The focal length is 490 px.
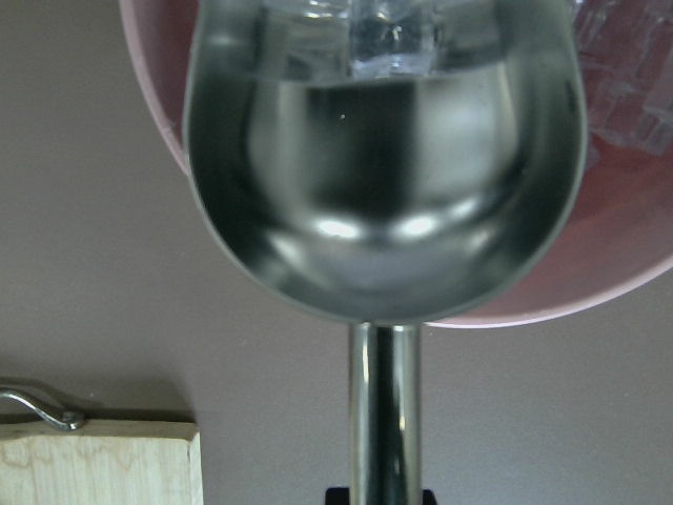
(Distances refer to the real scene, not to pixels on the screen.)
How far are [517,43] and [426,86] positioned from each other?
2.6 cm

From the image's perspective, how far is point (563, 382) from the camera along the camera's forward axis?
0.258 m

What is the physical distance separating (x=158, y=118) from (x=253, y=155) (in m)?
0.044

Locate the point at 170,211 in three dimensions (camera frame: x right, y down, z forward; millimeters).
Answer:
(-83, -19, 241)

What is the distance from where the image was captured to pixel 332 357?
0.255m

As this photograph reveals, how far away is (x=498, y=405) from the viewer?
0.261m

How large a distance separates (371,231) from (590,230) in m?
0.101

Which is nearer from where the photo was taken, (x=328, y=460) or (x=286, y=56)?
(x=286, y=56)

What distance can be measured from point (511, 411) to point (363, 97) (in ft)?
0.654

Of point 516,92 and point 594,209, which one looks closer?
point 516,92

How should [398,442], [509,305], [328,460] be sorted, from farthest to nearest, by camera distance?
[328,460], [509,305], [398,442]

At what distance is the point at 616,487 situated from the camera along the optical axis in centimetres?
27.1

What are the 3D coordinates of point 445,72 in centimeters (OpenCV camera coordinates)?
(3.0, -5.0, 13.6)

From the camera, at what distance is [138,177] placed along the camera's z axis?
237 millimetres

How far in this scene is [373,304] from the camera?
12.4 centimetres

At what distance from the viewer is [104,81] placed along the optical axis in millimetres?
228

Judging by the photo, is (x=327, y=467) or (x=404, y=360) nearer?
(x=404, y=360)

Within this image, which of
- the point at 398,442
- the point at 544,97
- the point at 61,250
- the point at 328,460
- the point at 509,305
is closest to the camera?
the point at 398,442

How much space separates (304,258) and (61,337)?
0.185 metres

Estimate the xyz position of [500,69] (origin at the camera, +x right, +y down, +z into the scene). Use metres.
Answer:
(0.044, -0.050, 0.133)

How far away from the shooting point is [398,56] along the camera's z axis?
0.452ft

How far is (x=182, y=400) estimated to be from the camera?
0.262 meters

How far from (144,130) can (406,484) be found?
0.198 metres
